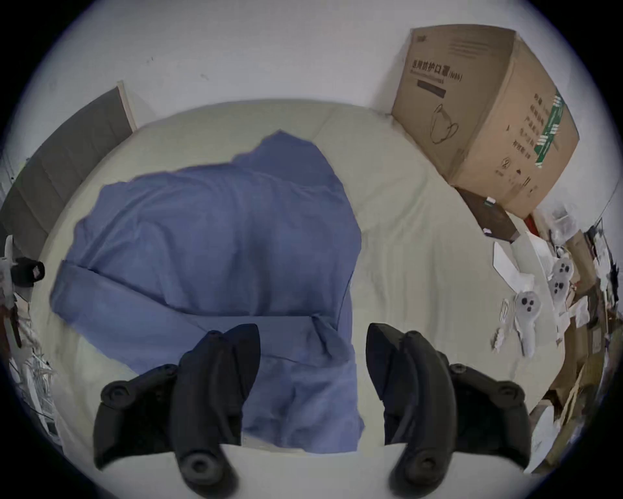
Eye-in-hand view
> Estimate how far the point at 316,176 lies from the point at 438,115 in the physical scene. Use millimetres.
About 473 millimeters, straight-line.
> What distance separates the point at 438,115 from the camera in millimetres?
372 millimeters.
> How far apart, point to point, are the point at 389,341 and the point at 174,348 in millimetres?
It comes to 202 millimeters.
> Looking at this photo, is the point at 316,176 farther from the camera than the point at 323,379? Reply YES or NO.
YES.
> Which has the larger distance to the camera, the point at 309,399 or the point at 389,341?
The point at 309,399.
